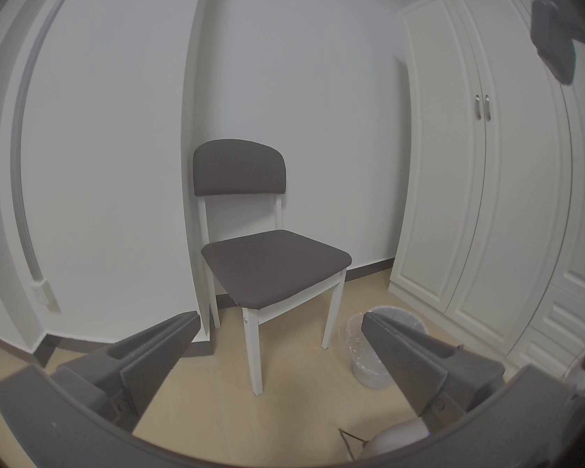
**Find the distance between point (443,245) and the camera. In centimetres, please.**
Its depth is about 73.7 centimetres.

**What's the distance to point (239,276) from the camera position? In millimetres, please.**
Around 412 millimetres.

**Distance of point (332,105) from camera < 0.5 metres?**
no

